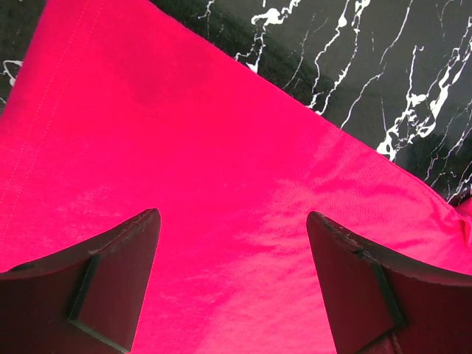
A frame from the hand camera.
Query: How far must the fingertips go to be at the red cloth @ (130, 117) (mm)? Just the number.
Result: 92
